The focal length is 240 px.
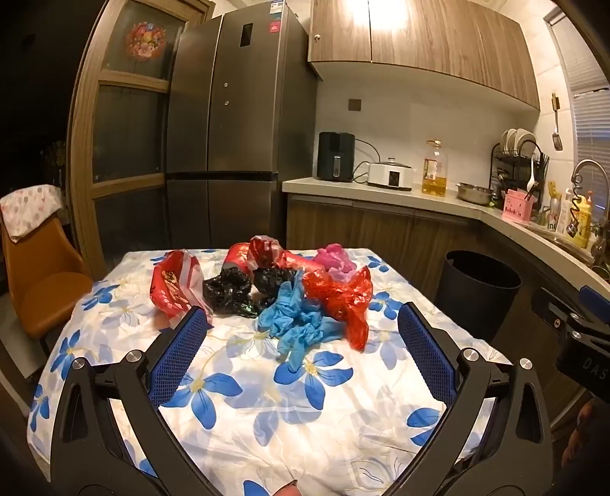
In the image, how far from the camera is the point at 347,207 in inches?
41.34

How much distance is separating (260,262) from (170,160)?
107.0 cm

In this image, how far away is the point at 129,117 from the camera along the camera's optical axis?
2.842ft

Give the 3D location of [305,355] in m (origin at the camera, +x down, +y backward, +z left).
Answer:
(0.151, -0.288, -0.004)

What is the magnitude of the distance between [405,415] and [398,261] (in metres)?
0.920

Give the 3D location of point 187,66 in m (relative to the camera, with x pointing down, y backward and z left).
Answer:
(-0.987, -0.892, 0.645)

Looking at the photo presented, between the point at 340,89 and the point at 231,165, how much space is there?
3.215 ft

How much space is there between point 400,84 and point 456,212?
973 mm

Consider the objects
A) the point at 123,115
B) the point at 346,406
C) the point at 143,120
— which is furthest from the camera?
the point at 143,120

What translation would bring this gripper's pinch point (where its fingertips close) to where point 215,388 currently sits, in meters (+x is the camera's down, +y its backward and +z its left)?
(0.133, -0.085, 0.099)

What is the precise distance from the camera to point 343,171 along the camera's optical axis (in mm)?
1283

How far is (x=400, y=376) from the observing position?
260mm

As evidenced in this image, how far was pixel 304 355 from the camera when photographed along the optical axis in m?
0.282

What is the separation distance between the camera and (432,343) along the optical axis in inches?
2.97

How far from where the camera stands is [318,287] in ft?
1.098

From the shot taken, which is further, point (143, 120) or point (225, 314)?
point (143, 120)

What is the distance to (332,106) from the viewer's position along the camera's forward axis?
4.593 feet

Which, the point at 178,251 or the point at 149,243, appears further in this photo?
the point at 149,243

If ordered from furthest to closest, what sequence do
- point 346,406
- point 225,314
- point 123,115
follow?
point 123,115 > point 225,314 > point 346,406

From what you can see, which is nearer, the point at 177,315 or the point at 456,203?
the point at 177,315

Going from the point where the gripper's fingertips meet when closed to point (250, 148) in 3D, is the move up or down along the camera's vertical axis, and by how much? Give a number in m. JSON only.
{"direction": "up", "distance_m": 0.453}

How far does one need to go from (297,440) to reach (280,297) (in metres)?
0.224

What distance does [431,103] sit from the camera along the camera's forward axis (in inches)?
46.89

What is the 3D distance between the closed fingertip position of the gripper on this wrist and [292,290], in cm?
22.6

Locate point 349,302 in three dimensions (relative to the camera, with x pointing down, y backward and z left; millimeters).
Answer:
(87, -330, -69)

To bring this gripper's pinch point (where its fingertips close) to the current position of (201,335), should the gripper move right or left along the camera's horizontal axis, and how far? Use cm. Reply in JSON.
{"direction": "left", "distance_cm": 5.0}

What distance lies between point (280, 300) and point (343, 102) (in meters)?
1.499
